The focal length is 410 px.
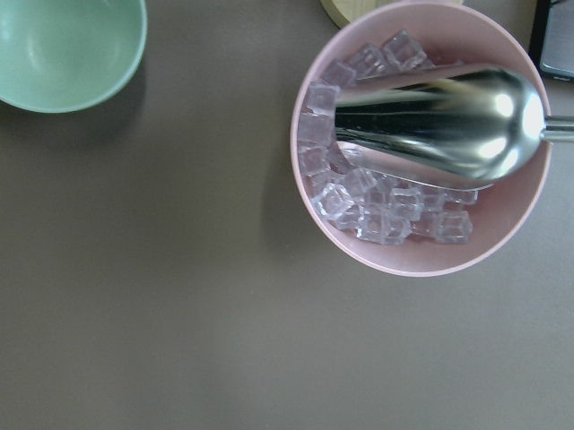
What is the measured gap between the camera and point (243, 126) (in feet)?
1.226

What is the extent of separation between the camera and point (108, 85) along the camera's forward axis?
0.317 m

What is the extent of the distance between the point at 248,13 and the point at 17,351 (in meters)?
0.359

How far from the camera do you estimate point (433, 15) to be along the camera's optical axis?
1.004 ft

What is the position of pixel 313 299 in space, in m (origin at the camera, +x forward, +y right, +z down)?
(0.396, 0.024, 0.082)

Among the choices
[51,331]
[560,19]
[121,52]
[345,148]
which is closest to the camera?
[345,148]

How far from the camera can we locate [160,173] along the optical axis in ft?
1.204

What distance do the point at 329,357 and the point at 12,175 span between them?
0.328 meters

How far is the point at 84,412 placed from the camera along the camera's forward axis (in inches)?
14.66

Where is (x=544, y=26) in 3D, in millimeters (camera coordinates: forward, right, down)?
(403, 251, -183)

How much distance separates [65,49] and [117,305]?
22.1cm

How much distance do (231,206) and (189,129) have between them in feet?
0.255

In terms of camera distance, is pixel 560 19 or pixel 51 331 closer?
pixel 51 331

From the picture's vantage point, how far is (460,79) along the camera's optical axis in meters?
0.294

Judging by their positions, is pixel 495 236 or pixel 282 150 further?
pixel 282 150

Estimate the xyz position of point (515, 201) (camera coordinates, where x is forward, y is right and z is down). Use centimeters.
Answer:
(33.0, 18.1, -1.0)

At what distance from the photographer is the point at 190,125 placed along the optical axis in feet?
1.206

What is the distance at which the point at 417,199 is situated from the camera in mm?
341

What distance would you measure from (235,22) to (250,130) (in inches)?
3.73

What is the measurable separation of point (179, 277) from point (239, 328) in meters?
0.073

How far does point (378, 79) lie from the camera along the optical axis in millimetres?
312

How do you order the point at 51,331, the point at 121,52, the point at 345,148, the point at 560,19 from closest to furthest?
the point at 345,148
the point at 121,52
the point at 51,331
the point at 560,19

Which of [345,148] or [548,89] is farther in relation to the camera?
[548,89]
